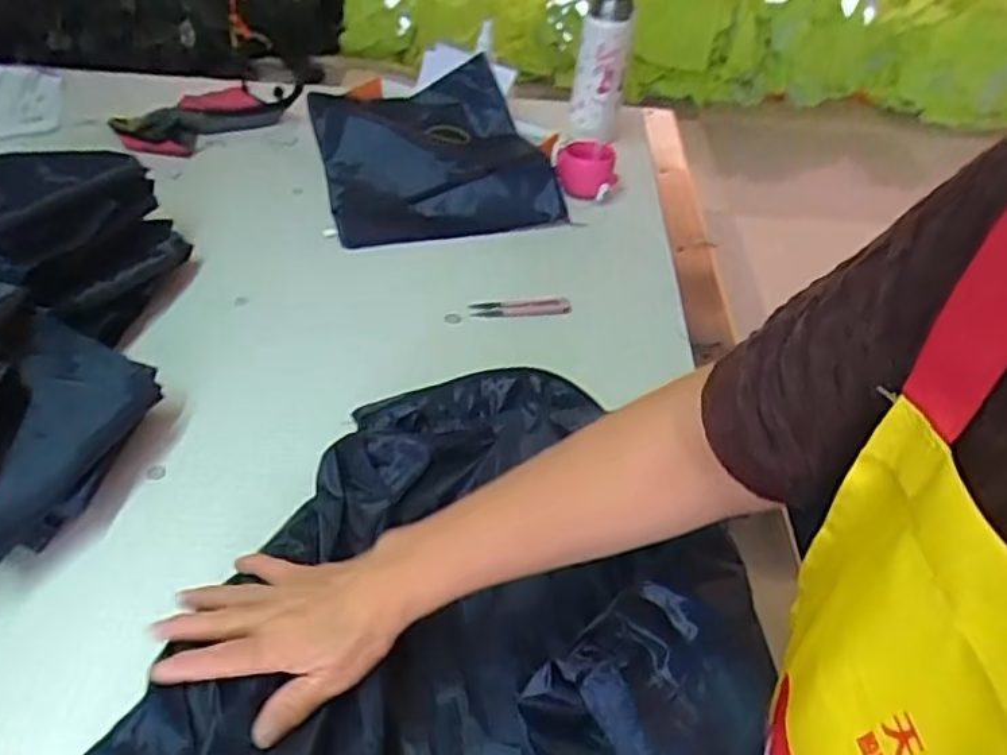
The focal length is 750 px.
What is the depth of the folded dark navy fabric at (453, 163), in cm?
102.0
